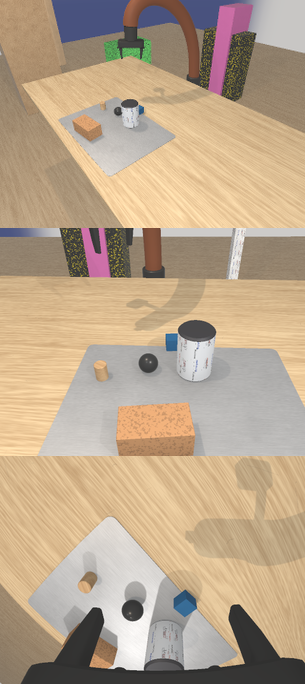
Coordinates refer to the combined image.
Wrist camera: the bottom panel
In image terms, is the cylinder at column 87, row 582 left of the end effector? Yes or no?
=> Yes
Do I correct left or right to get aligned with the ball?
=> Left
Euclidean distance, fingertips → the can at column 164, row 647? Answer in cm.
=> ~24.2 centimeters
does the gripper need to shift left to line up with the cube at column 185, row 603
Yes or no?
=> No
